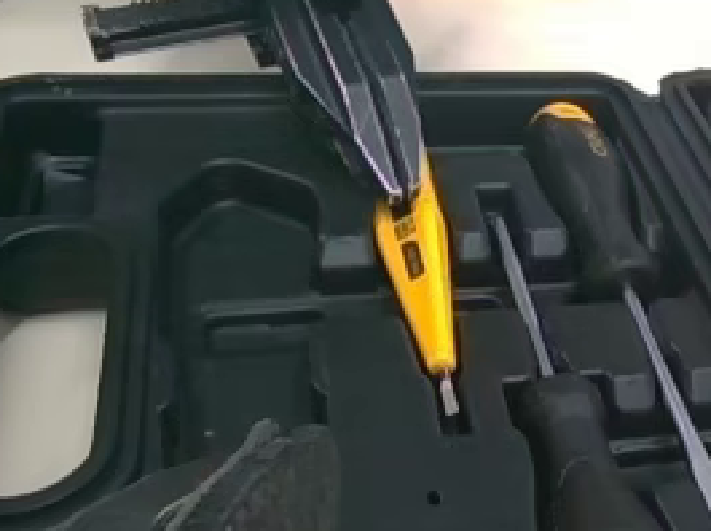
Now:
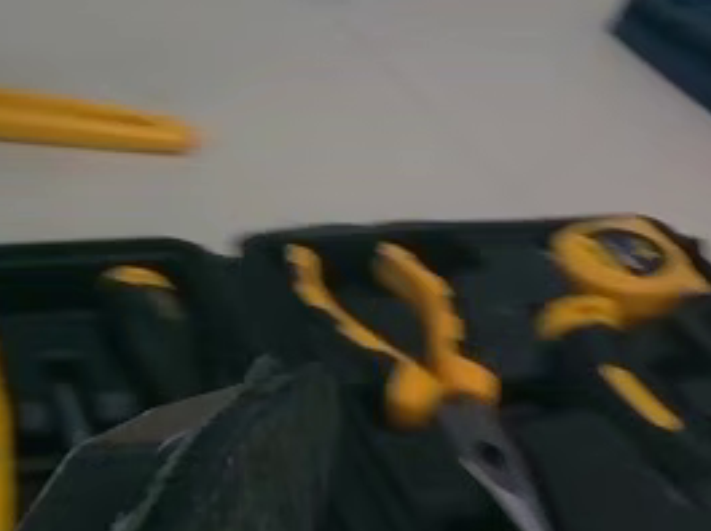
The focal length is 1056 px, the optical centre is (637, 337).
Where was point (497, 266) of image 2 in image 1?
out of view
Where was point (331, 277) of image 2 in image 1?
out of view
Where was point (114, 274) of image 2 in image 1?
[548, 109]
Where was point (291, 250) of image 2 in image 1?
out of view
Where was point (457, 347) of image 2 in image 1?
out of view
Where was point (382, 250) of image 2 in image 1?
out of view
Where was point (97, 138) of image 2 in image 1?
out of view
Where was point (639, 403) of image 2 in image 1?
out of view
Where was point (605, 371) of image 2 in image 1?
out of view
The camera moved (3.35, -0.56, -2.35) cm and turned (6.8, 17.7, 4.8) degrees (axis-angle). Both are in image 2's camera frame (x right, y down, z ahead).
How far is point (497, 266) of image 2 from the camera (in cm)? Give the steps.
Match in image 1: out of view, so can't triangulate
Depth ≈ 39.4 cm
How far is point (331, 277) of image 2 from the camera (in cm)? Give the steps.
Match in image 1: out of view, so can't triangulate
Depth ≈ 37.2 cm
